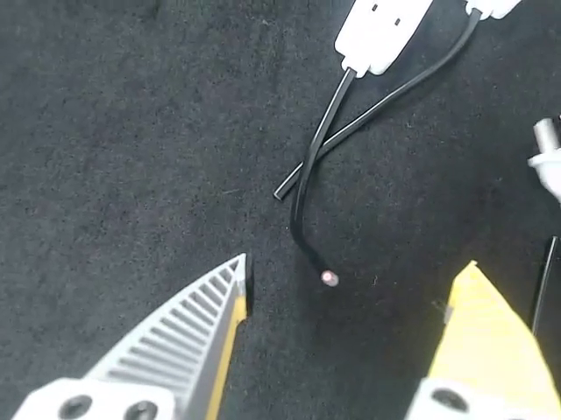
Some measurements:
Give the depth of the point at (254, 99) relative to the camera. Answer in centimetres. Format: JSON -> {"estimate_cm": 18.7}
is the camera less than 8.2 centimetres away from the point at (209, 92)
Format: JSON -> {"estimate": false}
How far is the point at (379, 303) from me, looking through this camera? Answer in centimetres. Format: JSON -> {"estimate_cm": 18.1}
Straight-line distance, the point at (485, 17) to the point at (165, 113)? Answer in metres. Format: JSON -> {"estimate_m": 0.159}
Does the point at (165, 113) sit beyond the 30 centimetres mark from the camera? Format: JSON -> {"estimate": false}
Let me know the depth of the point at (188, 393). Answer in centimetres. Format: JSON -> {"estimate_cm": 7.8}
